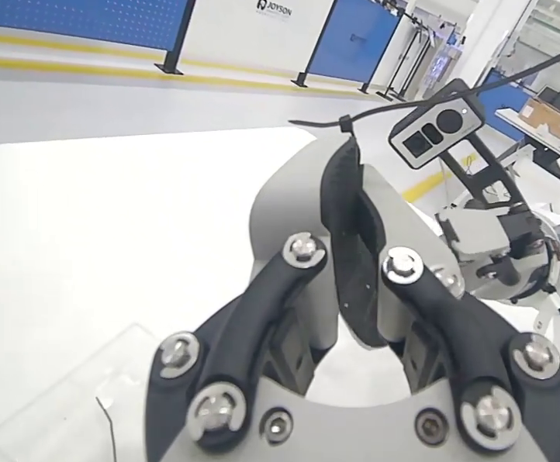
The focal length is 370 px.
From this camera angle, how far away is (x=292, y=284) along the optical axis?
89mm

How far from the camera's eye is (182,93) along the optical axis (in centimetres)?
230.5

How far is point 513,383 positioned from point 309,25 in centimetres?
348.5

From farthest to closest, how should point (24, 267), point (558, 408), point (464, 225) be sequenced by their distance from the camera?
point (24, 267), point (464, 225), point (558, 408)

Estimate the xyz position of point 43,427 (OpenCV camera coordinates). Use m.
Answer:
(-0.128, 0.106, 0.240)

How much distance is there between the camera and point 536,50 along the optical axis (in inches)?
168.55

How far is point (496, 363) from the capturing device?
0.066 m

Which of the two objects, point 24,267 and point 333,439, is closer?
point 333,439

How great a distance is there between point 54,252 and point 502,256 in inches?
13.02

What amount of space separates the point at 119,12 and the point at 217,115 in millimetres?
750

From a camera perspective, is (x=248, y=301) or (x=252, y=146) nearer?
(x=248, y=301)

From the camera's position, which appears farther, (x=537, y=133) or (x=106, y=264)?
(x=537, y=133)

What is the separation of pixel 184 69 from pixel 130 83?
54.1 cm

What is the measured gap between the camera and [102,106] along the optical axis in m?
1.829

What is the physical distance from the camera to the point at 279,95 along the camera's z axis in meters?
3.022

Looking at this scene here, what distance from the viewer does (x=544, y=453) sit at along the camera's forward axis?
57 mm

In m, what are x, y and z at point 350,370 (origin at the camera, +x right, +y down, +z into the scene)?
(0.061, 0.122, 0.339)

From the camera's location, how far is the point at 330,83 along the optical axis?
3.847 m

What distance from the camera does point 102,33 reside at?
2047mm

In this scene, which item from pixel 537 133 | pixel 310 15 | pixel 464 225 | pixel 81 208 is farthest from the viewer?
pixel 310 15

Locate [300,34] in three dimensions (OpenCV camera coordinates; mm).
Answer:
(150, -1707, 3037)

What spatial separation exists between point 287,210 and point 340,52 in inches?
155.09

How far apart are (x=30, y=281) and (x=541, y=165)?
7.702 feet
